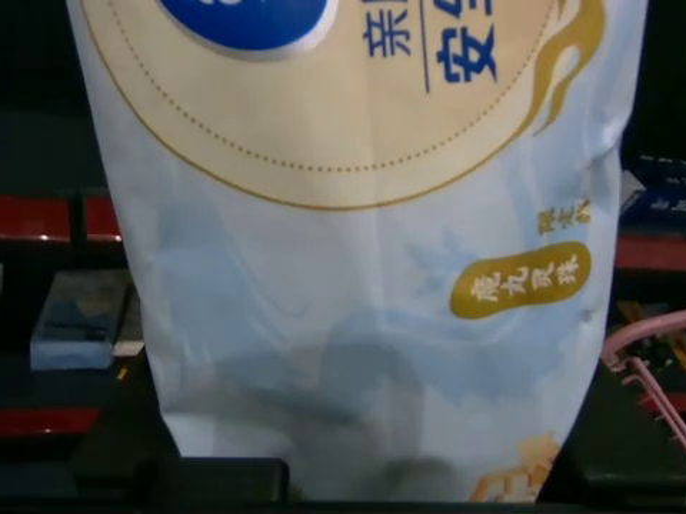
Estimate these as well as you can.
Q1. Compute the depth of pixel [658, 180] in camera coordinates.
A1. 60.9 cm

Q2. Quick one: depth of pixel [42, 257]?
A2. 79.1 cm

Q3. Pixel [30, 172] and pixel [107, 366]: which is further from the camera?
A3. Pixel [107, 366]

Q4. distance camera pixel [679, 169]
A4. 64.7 cm

